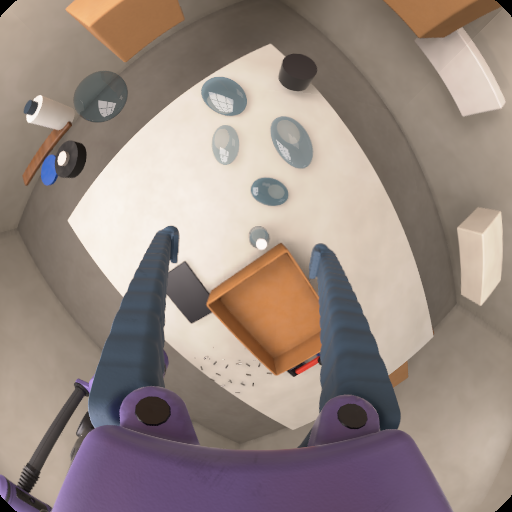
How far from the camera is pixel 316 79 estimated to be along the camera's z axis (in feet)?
3.911

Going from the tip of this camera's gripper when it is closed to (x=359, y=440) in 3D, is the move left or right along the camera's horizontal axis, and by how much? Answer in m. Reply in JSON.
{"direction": "right", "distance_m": 0.038}

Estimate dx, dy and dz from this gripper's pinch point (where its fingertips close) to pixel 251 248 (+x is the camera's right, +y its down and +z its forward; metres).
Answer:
(-0.002, -0.019, 0.484)

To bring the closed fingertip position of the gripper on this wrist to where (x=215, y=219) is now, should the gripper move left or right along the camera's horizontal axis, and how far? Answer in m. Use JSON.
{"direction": "left", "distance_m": 0.132}

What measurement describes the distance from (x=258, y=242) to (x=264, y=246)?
0.022m

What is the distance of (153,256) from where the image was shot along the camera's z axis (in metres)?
0.165

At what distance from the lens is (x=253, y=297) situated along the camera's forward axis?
831 millimetres

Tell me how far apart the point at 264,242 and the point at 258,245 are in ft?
0.065

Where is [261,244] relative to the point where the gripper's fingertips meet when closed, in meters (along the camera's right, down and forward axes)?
(0.031, -0.025, 0.318)

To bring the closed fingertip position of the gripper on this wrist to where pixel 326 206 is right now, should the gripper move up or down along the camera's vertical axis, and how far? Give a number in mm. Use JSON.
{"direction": "up", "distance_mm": 179}

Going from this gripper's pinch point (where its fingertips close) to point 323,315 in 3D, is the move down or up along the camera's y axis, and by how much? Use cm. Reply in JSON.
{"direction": "down", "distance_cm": 5.3}

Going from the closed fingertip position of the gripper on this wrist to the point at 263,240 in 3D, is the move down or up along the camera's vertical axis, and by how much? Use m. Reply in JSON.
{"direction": "up", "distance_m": 0.036}

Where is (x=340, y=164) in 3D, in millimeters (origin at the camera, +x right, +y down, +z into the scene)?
(325, -352, 716)

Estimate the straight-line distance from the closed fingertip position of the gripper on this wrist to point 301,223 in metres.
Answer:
0.516

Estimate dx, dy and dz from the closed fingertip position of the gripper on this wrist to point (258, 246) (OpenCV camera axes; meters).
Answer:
(0.023, -0.019, 0.319)

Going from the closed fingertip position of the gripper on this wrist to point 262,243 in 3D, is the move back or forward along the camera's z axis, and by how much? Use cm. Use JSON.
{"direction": "forward", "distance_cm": 31.7}

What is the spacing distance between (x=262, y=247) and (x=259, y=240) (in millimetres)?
23

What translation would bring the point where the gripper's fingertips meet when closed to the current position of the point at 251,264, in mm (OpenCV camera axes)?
(-1, 40, 470)

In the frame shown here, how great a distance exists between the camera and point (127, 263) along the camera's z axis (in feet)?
2.542

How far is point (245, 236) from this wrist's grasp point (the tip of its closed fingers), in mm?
475
